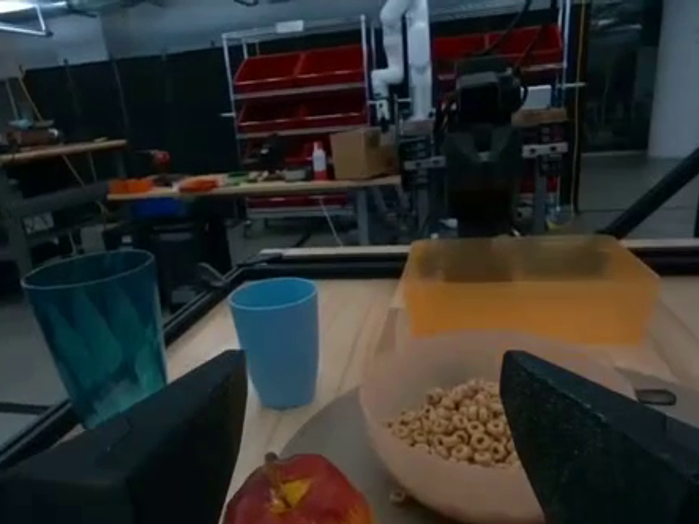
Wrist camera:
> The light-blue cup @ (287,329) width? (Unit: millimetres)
66mm wide.
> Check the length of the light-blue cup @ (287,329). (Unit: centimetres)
My estimate is 11.6cm.
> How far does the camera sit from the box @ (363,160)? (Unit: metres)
The camera is 2.827m from the box @ (363,160).
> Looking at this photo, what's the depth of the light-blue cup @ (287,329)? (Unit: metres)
I'd say 0.417m.
